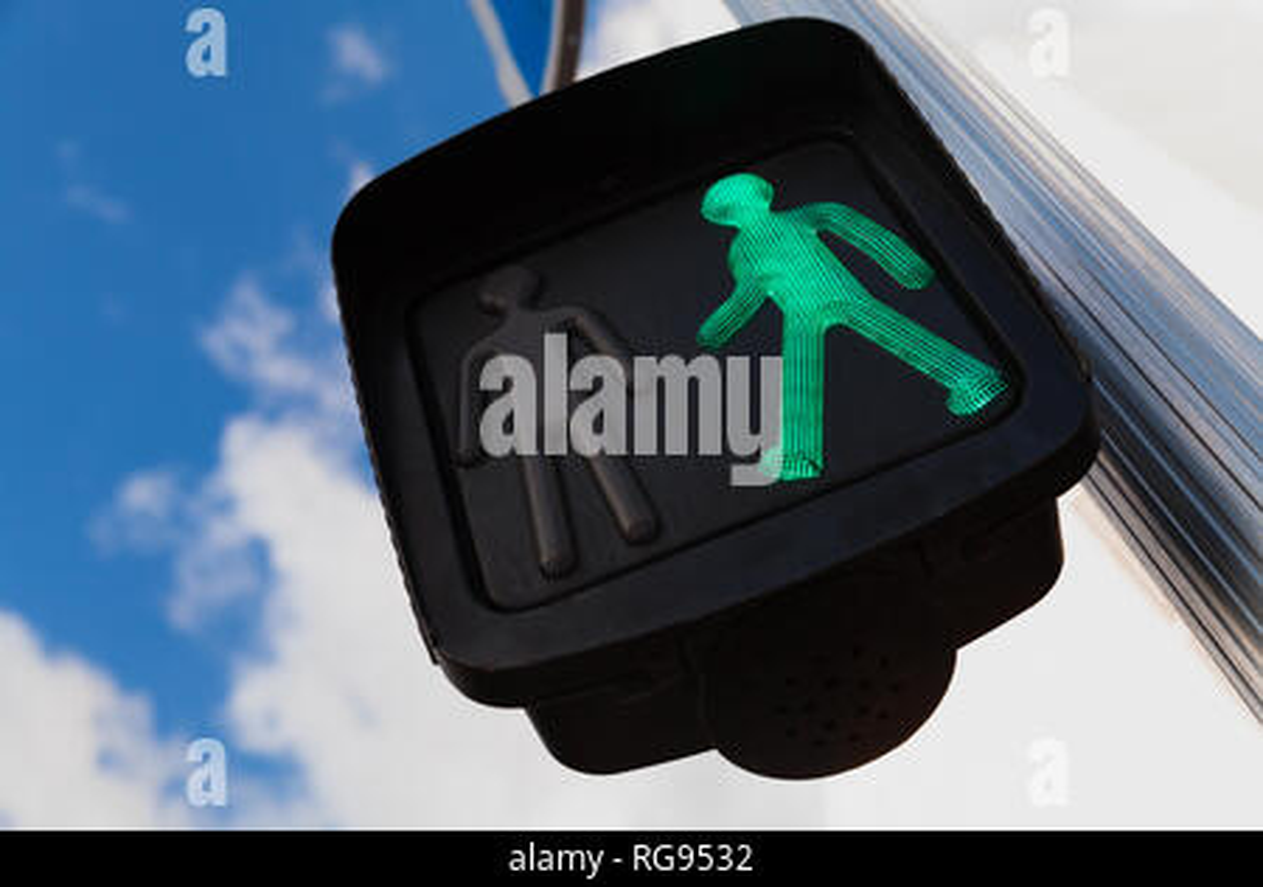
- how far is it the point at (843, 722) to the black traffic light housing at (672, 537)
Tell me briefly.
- 112 mm
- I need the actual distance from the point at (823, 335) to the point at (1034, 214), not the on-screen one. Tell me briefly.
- Roughly 296 mm.
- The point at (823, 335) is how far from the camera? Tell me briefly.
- 881 mm.
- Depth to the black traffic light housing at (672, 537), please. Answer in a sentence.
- Its depth is about 829 mm.
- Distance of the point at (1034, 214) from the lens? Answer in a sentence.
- The depth is 1119 mm.
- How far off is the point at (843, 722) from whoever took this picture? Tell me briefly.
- 821 mm or so.
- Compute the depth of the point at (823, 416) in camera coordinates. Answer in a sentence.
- It's roughly 847 mm from the lens.
